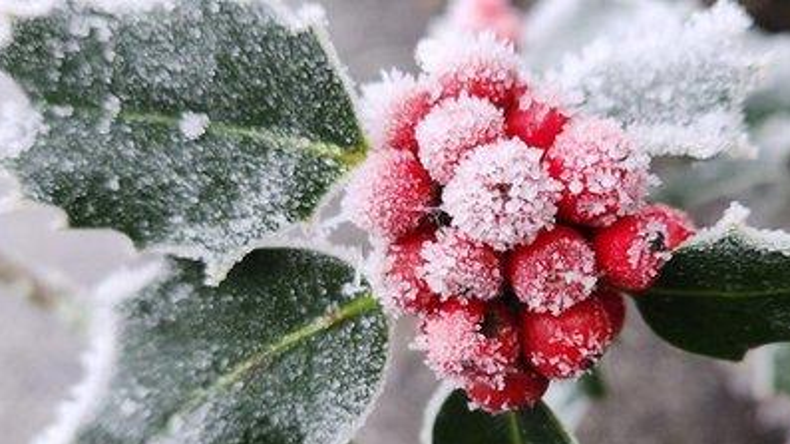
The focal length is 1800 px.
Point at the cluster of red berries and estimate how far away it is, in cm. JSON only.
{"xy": [506, 222], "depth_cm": 13.0}
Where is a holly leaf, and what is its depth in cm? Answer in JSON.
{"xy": [219, 377], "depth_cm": 14.3}
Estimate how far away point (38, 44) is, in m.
0.134
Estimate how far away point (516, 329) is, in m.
0.135
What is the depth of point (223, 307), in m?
0.143
